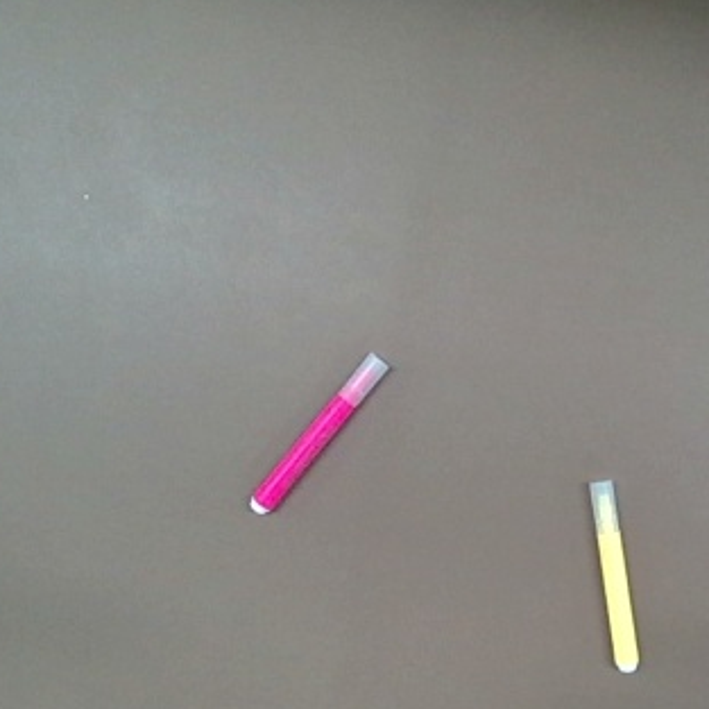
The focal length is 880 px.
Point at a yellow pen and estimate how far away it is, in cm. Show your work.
Pixel: (612, 574)
Edge pixels: (599, 481), (628, 671)
Size in pixels = √((628 − 599)² + (671 − 481)²) = 192 px
Physical size ≈ 13.3 cm
Depth = focal length × physical size ÷ size in pixels = 880 × 13.3 ÷ 192 = 61.0 cm
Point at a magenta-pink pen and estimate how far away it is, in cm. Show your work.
Pixel: (315, 436)
Edge pixels: (255, 513), (381, 358)
Size in pixels = √((381 − 255)² + (513 − 358)²) = 200 px
Physical size ≈ 13.4 cm
Depth = focal length × physical size ÷ size in pixels = 880 × 13.4 ÷ 200 = 59.0 cm
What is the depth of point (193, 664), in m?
0.61
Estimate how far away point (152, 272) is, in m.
0.59
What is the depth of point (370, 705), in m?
0.61
